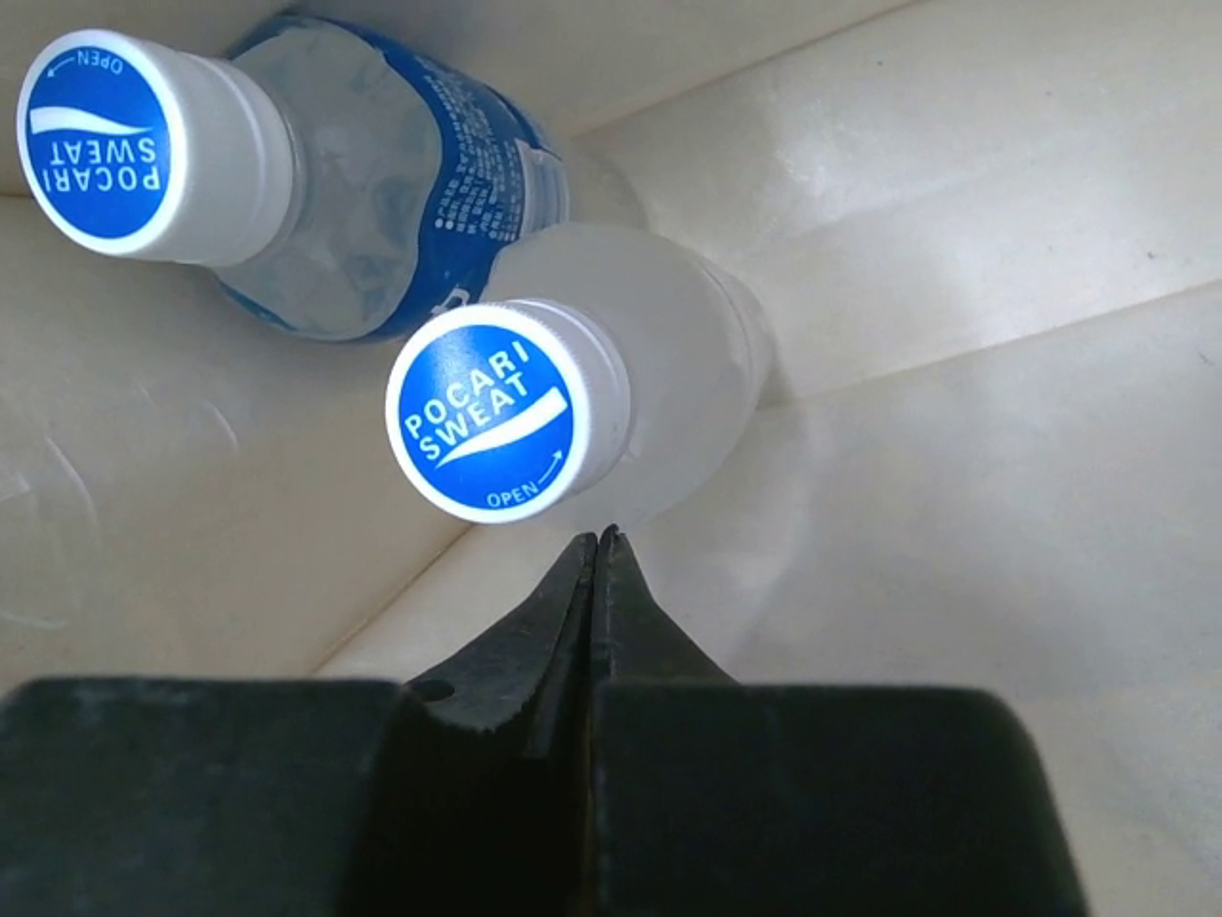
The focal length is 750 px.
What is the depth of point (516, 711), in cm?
6.1
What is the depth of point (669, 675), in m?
0.08
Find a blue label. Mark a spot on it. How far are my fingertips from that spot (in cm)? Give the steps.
Where the fingertips would meet: pixel (598, 547), depth ≈ 14.9 cm
Blue label: pixel (96, 119), depth ≈ 10.1 cm
Ahead = object depth − fingertip depth = 10.1 − 14.9 = -4.8 cm
Right of the fingertips ≈ -6.7 cm
Down from the fingertips ≈ -6.4 cm
Total distance = √(ahead² + right² + down²) = √((-4.8)² + (-6.7)² + (-6.4)²) = 10.4 cm
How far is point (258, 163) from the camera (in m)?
0.10
